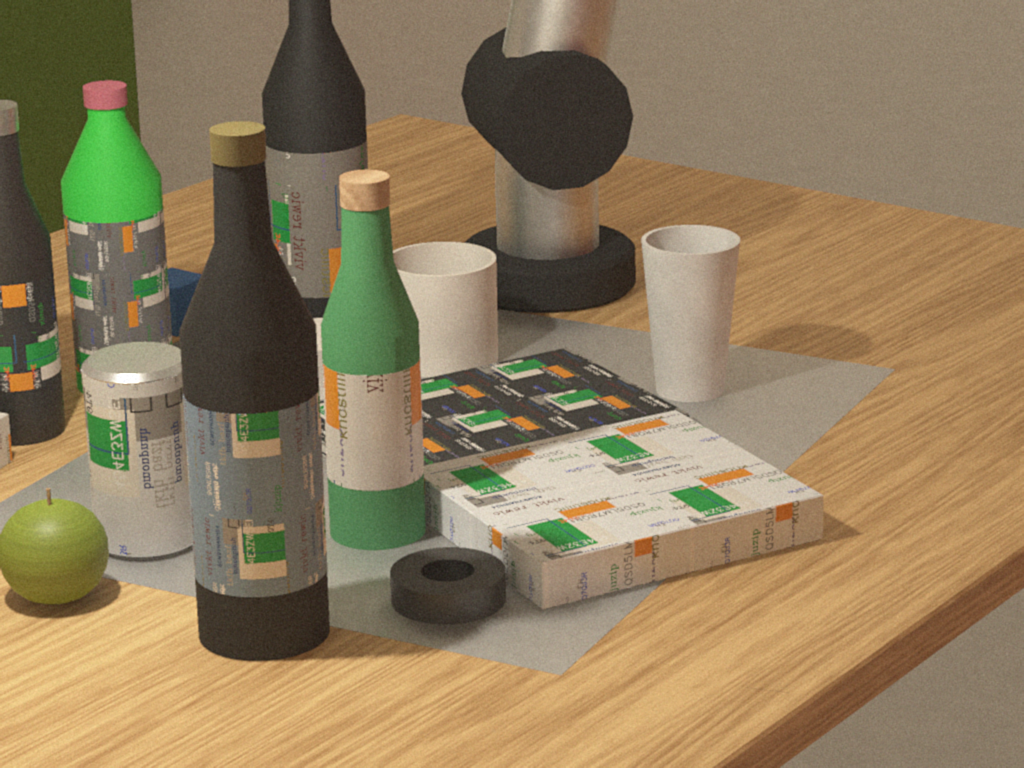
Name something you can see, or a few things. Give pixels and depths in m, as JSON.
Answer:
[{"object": "cup", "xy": [690, 307], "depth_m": 1.905}, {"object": "can", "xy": [138, 449], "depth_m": 1.669}]

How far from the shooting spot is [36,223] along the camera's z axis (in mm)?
1848

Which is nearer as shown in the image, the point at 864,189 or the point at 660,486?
the point at 660,486

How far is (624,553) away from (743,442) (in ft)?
0.823

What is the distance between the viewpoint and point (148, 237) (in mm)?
1933

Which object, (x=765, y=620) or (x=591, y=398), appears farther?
(x=591, y=398)

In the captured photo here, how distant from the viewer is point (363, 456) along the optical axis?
66.33 inches

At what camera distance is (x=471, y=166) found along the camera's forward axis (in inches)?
98.77

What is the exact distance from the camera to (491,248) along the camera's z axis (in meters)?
2.162

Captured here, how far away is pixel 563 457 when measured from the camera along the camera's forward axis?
5.786ft

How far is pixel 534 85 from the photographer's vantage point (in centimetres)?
206.2

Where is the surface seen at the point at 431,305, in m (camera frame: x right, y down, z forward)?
(-0.058, -0.056, 1.973)

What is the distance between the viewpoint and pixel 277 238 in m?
2.039

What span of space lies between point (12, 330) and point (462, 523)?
36.3cm

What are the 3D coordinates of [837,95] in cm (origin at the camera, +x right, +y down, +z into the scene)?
(62.2, -55.1, 527.6)

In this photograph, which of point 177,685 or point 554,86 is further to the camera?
point 554,86

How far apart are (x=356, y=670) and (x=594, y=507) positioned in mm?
211

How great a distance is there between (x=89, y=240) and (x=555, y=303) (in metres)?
0.381
